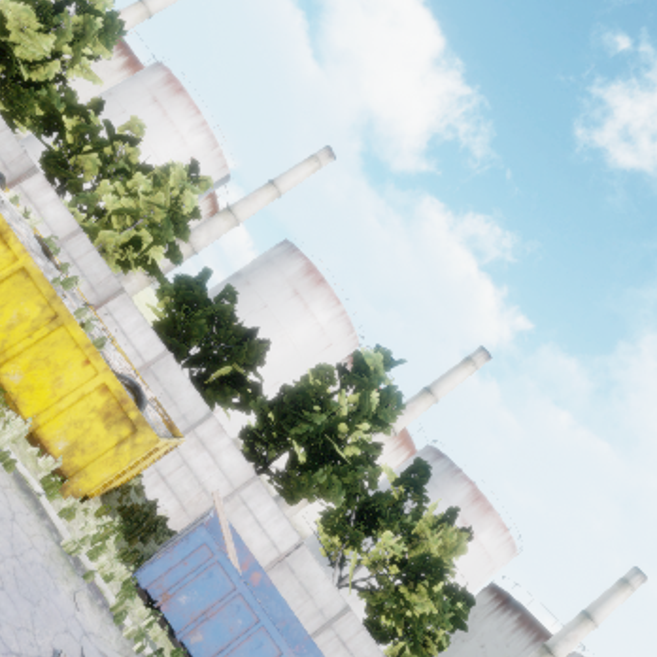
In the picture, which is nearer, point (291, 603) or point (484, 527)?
point (291, 603)

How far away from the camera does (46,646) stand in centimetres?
972

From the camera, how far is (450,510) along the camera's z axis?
2534 cm

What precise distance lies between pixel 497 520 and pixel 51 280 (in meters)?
46.0

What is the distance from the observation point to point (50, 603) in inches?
424

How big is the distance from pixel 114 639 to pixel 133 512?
6196 millimetres

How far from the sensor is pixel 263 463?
89.3 ft

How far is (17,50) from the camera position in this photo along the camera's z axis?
82.6ft

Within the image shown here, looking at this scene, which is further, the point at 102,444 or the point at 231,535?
the point at 231,535

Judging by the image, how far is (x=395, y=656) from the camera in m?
28.3

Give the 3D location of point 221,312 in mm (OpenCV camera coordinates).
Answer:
(-5196, -714, 29349)

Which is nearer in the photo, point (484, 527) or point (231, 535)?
point (231, 535)

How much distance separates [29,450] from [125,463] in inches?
89.2

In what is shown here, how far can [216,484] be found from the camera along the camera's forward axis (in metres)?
22.2

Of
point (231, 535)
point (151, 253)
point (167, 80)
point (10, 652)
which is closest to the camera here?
point (10, 652)

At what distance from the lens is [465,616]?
29260 millimetres

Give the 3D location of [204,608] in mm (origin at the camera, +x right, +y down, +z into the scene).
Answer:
(-3113, 7059, 14928)

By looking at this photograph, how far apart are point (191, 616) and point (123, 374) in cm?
648

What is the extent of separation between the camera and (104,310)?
22897mm

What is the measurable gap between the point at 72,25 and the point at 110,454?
21.9m

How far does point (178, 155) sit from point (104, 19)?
2929cm

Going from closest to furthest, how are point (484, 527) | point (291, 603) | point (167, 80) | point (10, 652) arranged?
point (10, 652) → point (291, 603) → point (484, 527) → point (167, 80)

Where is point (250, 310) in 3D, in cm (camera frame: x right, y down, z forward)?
(-698, -147, 5363)
